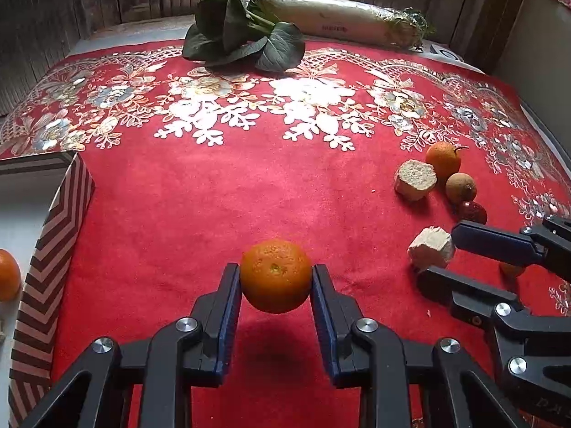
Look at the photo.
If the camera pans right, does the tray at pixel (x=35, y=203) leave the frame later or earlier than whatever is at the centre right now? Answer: earlier
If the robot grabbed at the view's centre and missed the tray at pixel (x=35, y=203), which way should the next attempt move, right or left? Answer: left
